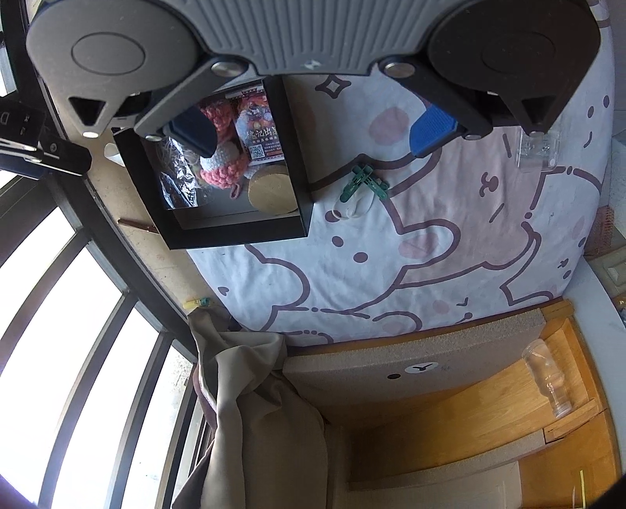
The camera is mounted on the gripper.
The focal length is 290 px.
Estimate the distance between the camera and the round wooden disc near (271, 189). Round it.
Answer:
0.33 meters
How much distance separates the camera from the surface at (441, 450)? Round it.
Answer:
0.52 meters
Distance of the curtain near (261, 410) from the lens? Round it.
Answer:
0.53 meters
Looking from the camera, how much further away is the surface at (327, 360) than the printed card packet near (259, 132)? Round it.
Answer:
0.23 meters
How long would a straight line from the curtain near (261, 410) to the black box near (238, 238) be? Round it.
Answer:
0.42 meters
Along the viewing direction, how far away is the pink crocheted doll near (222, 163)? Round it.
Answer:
0.30 meters
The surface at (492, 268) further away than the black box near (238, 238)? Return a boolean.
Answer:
true
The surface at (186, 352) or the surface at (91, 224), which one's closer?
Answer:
the surface at (91, 224)
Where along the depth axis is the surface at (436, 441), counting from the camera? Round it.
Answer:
0.55 meters
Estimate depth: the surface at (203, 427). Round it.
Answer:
0.53 meters
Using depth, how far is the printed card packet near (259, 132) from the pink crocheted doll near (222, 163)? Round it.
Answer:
0.05 meters
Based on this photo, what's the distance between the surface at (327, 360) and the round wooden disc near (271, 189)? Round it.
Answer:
0.38 meters
